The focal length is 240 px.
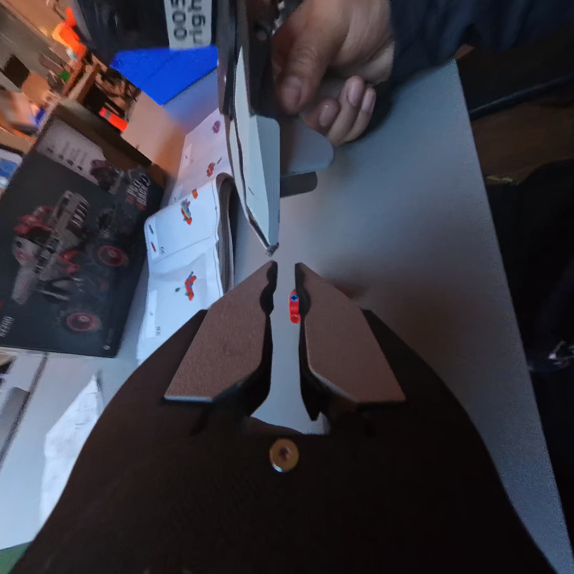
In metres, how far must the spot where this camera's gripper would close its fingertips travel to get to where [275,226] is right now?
0.026

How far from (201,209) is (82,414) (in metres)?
0.275

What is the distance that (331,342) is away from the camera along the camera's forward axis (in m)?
0.081

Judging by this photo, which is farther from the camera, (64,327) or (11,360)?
(11,360)

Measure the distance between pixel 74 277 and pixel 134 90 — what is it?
5.145m

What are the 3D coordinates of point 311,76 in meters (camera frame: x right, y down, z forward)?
(0.014, -0.119, 0.136)

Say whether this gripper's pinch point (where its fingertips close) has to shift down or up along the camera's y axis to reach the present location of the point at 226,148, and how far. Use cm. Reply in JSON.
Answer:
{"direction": "up", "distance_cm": 17.0}

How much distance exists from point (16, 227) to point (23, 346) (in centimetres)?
11.5

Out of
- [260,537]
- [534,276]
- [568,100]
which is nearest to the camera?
[260,537]

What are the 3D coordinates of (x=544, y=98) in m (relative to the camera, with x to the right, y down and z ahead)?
(0.885, -0.646, 0.827)

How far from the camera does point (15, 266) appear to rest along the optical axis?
8.94 inches

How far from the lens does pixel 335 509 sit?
0.043 metres

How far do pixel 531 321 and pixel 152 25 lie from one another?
1.020 ft

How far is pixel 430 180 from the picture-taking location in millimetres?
160

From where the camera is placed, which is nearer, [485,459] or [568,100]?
[485,459]

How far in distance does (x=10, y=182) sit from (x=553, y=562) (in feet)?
1.455

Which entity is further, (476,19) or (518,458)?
(476,19)

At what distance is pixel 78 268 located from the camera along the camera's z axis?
0.269m

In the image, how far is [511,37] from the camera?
172 mm

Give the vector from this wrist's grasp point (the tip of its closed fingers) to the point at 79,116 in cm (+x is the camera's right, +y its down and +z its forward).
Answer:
(-27.8, -21.5, 17.2)

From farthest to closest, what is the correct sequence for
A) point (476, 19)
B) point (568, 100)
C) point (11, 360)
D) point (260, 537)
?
point (11, 360) → point (568, 100) → point (476, 19) → point (260, 537)

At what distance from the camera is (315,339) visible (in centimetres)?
8.3

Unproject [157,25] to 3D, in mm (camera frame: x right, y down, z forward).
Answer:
(-81, -163, 150)

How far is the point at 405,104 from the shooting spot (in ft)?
0.630

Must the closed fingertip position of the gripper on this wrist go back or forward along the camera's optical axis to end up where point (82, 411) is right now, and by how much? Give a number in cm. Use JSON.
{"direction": "forward", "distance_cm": 13.0}

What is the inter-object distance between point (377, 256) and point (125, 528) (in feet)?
0.529

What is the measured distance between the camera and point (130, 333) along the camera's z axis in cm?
28.9
